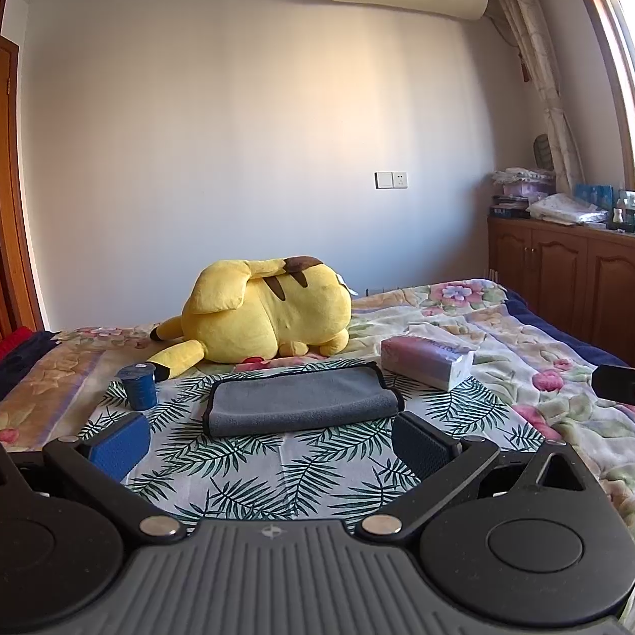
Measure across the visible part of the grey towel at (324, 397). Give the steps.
Real span ~ 28.4 cm
Edges: (205, 411), (390, 390)
Span in pixels = sqrt((390 - 205)**2 + (411 - 390)**2) = 186 px
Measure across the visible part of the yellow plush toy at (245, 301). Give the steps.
Real span ~ 21.6 cm
Edges: (240, 260), (254, 356)
Span in pixels = sqrt((254 - 240)**2 + (356 - 260)**2) = 97 px
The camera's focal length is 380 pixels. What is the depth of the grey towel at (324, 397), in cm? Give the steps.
Distance = focal length * real span / span in pixels = 380 * 28.4 / 186 = 58.0 cm
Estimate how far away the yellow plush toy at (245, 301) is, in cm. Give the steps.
Distance = focal length * real span / span in pixels = 380 * 21.6 / 97 = 84.6 cm
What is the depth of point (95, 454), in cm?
9.9
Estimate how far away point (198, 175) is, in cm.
168.2
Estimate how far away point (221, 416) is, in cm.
52.7
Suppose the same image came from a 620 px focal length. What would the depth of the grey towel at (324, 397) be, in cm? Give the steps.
Distance = focal length * real span / span in pixels = 620 * 28.4 / 186 = 94.7 cm
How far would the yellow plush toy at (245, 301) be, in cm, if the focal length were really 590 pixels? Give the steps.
Distance = focal length * real span / span in pixels = 590 * 21.6 / 97 = 131.4 cm
